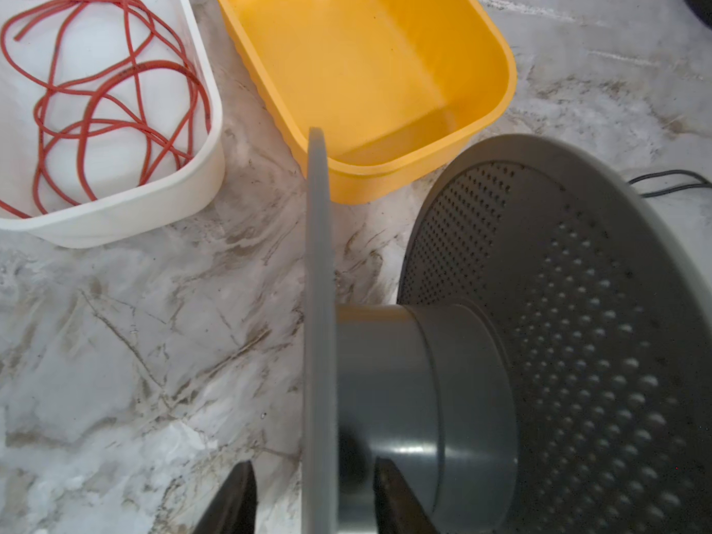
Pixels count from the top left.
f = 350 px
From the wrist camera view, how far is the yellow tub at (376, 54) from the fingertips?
32.6 centimetres.
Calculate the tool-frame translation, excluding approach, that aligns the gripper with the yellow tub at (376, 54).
Right 5.7 centimetres and up 12.1 centimetres.
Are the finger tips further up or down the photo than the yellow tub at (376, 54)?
Down.
